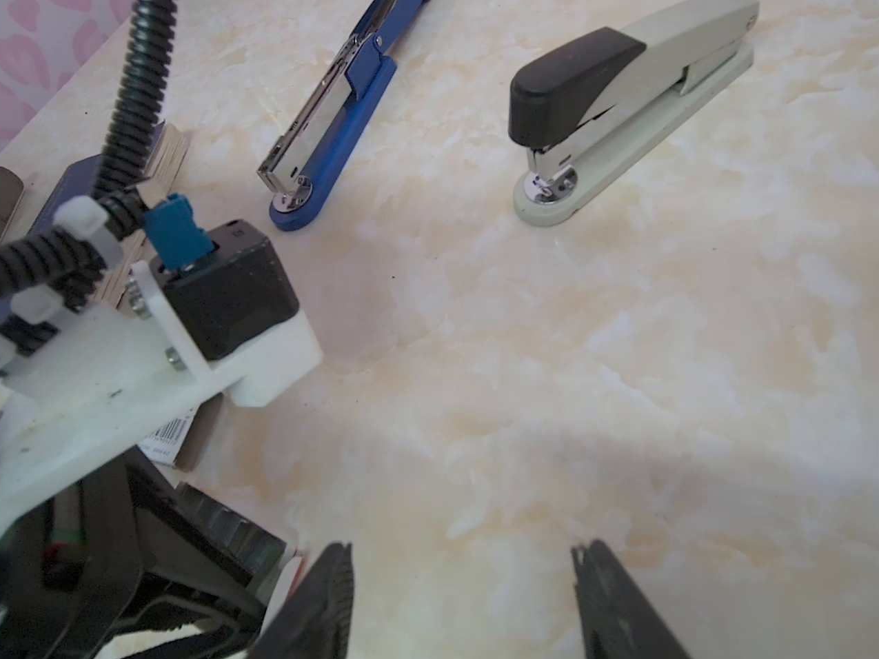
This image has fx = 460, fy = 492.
[request] Sweeping the blue stapler at 355,83 closer to the closed beige-and-black stapler at 627,103: fingers go on which side of the blue stapler at 355,83, right or left, in the camera view? Return JSON.
[reply] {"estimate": "left"}
[request] Suppose the picture is spun 180°: on which side of the blue stapler at 355,83 does the closed beige-and-black stapler at 627,103 land, left or right? Return JSON.
[reply] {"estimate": "left"}
[request] After a pan to centre the white barcoded box at 172,444 that goes twice as far as needed, on which side of centre does the white barcoded box at 172,444 end up, right or left? Return JSON.
[reply] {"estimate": "right"}
